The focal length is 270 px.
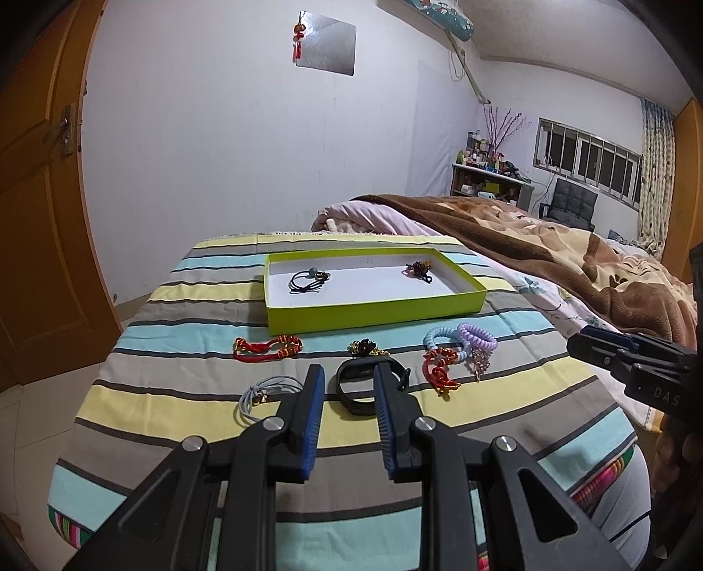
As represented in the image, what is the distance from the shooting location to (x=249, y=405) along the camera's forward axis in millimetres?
195

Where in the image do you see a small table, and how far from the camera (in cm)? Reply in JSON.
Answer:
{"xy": [175, 395], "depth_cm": 19.3}

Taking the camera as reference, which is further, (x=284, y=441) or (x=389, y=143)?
(x=389, y=143)

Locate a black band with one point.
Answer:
(360, 387)

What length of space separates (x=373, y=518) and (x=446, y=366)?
0.547 feet

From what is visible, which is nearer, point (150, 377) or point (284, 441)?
point (284, 441)

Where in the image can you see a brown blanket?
[548, 245]

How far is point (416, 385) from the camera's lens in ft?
0.760

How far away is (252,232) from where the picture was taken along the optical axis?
1340 millimetres

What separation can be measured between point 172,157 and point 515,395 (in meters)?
1.371

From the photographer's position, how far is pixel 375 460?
16.7 cm

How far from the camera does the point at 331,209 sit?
84.1 cm

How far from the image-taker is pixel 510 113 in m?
1.826

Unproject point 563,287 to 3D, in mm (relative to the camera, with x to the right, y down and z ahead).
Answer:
(590, -39, 565)

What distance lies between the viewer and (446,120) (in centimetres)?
185.7

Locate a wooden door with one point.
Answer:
(31, 219)

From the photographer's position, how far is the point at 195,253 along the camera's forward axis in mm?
449

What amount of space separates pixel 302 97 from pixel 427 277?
1310 millimetres

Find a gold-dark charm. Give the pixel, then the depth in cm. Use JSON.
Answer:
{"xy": [364, 348], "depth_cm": 26.0}

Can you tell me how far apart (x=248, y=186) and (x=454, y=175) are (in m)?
1.942

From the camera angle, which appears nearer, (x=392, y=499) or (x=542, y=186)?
(x=392, y=499)

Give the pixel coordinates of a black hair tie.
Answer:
(305, 281)

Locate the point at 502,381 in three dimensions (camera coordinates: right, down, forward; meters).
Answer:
(0.159, 0.081, 0.236)
